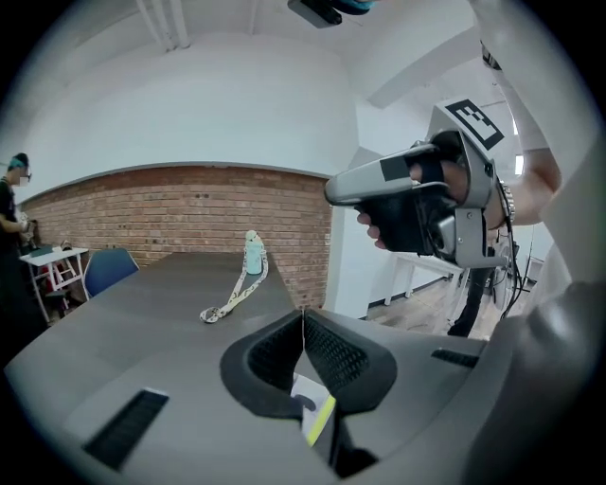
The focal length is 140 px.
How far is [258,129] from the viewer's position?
0.981m

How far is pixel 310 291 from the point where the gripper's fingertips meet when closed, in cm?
149.4

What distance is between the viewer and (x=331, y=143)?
119.3cm

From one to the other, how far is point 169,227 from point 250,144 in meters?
0.981

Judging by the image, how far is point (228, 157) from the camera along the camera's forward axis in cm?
95.4

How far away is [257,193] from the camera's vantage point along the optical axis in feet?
3.948

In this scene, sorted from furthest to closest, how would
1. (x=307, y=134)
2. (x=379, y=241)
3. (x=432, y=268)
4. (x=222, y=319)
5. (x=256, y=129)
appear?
(x=432, y=268) → (x=307, y=134) → (x=256, y=129) → (x=222, y=319) → (x=379, y=241)

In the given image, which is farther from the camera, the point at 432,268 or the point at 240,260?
the point at 432,268

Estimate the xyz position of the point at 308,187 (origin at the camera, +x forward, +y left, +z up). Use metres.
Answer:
(1.342, -0.062, 0.506)

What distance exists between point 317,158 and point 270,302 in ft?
3.904

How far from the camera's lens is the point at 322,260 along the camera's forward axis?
4.938 feet

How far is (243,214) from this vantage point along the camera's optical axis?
119.3cm

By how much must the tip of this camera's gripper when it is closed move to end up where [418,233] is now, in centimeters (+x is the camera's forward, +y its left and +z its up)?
(1.4, -11.1, 6.0)

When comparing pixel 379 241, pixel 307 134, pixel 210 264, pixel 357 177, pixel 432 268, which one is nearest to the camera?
pixel 357 177

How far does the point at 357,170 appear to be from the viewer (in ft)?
0.383

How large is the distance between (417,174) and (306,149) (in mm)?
1263

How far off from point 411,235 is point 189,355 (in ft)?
1.546

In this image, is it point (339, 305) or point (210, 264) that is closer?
point (210, 264)

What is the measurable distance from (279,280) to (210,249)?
809 mm

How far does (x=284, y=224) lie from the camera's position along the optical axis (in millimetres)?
1320

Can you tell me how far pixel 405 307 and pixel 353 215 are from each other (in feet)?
5.625

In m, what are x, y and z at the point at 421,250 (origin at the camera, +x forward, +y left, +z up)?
(0.127, -0.127, -0.012)

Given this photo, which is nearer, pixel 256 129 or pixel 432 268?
pixel 256 129

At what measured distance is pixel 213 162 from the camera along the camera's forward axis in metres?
0.940

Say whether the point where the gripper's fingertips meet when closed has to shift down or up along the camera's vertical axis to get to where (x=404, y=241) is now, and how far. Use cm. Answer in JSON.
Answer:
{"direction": "up", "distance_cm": 5.2}

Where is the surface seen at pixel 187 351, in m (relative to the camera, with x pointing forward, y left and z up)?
(0.236, 0.270, -0.267)

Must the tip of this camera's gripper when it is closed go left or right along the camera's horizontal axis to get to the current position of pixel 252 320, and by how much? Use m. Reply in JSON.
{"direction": "left", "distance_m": 0.161}
